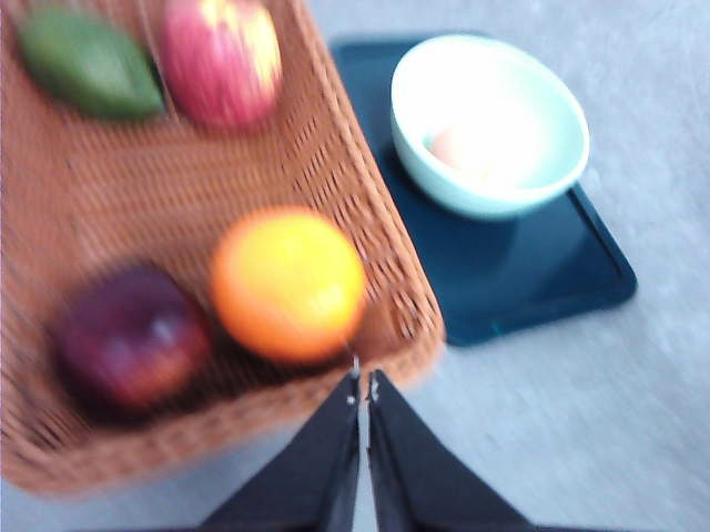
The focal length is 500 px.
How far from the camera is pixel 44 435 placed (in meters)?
0.196

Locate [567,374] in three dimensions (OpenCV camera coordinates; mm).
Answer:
(126, 70, 323)

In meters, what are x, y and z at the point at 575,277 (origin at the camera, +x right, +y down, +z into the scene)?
(0.147, 0.009, 0.360)

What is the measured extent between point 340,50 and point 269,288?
0.872ft

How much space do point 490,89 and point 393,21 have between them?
0.127 metres

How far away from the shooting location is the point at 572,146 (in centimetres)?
35.4

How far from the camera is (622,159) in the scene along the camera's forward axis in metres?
0.439

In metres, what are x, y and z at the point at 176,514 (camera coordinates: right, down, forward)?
(-0.090, 0.117, 0.237)

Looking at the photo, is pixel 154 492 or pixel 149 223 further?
pixel 149 223

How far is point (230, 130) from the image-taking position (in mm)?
323

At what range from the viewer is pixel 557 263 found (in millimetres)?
363

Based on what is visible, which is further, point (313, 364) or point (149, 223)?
point (149, 223)

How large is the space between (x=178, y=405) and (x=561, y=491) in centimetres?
21.3

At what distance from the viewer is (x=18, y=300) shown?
218mm

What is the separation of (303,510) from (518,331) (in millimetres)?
275

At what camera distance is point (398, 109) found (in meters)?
0.321

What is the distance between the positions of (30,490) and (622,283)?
36.1 cm

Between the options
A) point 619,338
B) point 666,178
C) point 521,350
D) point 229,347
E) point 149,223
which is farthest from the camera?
point 666,178

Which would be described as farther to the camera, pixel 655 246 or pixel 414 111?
pixel 655 246

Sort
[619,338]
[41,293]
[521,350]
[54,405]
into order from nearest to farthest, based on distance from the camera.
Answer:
[54,405], [41,293], [521,350], [619,338]

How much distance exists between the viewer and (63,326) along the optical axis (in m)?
0.209

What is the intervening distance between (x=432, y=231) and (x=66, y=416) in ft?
0.782

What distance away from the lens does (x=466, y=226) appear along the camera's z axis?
1.189 ft
